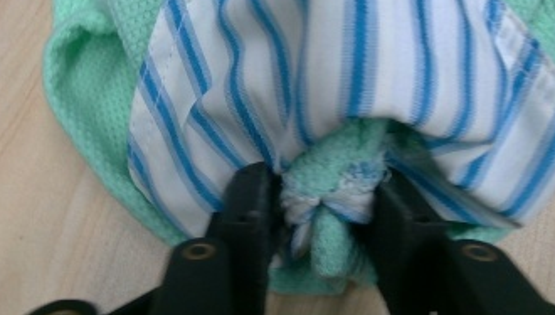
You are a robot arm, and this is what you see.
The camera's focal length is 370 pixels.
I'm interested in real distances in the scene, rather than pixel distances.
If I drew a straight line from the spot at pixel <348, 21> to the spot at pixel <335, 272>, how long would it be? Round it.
The distance is about 2 inches.
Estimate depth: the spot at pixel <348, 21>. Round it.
It's 3 inches away.
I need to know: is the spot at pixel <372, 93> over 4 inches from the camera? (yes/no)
no
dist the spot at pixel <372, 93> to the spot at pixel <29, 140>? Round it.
Roughly 4 inches.
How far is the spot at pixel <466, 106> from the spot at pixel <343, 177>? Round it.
approx 1 inch
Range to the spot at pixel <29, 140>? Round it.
It's about 5 inches away.
